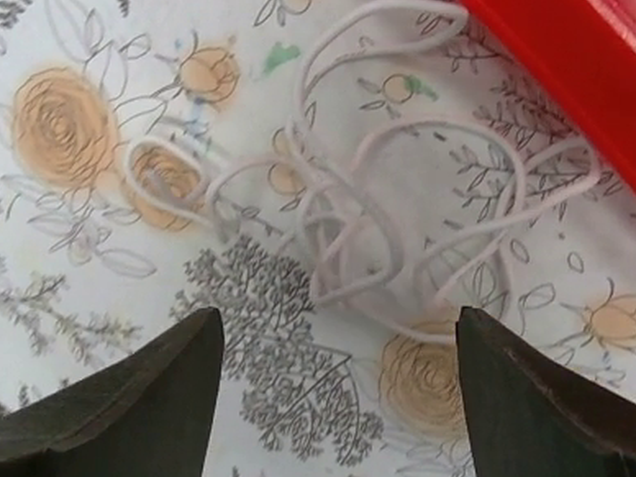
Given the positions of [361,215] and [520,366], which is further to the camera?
[361,215]

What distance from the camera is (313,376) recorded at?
8.25 inches

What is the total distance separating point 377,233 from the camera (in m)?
0.192

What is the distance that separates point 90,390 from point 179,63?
0.417 ft

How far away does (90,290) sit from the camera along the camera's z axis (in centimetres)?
22.7

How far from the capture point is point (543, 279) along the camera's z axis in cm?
18.1

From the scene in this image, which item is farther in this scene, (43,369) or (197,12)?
(43,369)

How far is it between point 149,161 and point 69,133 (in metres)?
0.030

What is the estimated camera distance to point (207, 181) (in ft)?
0.670

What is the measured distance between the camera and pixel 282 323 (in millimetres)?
208

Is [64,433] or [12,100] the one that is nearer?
[64,433]

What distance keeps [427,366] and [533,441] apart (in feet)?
0.356

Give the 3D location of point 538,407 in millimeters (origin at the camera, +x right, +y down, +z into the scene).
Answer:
(31, 23, 88)

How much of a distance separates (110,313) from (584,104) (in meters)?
0.168

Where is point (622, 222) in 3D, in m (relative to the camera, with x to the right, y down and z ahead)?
(0.082, -0.004, 0.171)

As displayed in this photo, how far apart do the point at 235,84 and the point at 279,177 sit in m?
0.031

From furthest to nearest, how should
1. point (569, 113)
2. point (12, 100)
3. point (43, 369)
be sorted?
point (43, 369)
point (12, 100)
point (569, 113)

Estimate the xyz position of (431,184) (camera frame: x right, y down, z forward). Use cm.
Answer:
(3.3, -1.5, 18.4)

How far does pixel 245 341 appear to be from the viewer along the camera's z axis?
214 mm

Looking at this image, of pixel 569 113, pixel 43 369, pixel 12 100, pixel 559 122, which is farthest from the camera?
pixel 43 369

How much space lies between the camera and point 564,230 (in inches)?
6.91

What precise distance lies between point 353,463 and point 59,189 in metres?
0.135

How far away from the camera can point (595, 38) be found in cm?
12.3
